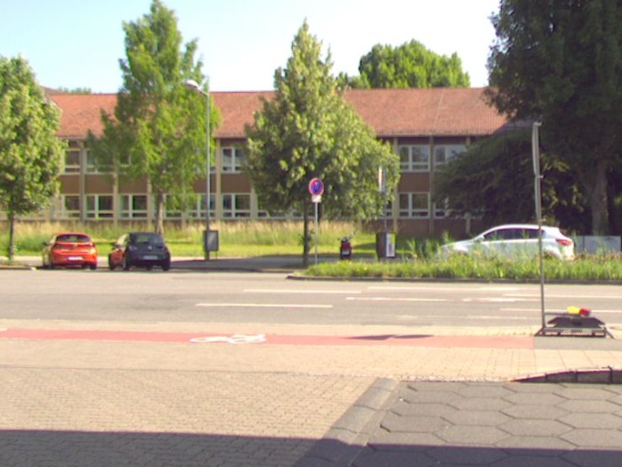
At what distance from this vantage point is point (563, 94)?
116ft

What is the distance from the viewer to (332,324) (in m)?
17.1

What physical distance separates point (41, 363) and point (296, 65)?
22.8m

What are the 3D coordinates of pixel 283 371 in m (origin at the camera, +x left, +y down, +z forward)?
(0.28, 1.47, 9.90)

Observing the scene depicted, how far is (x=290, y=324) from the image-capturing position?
17.2 meters

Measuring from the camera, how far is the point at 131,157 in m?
53.2

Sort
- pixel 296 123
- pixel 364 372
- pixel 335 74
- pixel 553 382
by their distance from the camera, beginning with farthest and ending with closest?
pixel 335 74
pixel 296 123
pixel 364 372
pixel 553 382

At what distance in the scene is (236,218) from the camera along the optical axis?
71173 mm

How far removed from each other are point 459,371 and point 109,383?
361 cm

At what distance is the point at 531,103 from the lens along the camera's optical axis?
38.0 meters

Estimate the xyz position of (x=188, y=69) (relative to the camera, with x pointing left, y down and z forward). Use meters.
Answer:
(7.25, -9.55, 54.50)

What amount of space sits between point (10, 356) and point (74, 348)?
44.4 inches

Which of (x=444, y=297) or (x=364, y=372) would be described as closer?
(x=364, y=372)

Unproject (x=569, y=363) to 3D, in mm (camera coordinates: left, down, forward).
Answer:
(-3053, 1486, 10229)

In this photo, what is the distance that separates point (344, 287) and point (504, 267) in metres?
4.43

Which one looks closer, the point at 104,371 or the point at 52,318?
the point at 104,371

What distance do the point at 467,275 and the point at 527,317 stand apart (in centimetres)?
665

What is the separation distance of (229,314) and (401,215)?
57235mm

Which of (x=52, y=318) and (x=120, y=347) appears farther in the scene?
(x=52, y=318)

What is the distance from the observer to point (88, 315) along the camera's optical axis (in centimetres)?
1957

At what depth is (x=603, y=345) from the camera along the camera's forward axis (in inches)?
484

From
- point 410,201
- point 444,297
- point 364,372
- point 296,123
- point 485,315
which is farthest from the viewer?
point 410,201

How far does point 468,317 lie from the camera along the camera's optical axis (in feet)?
58.9
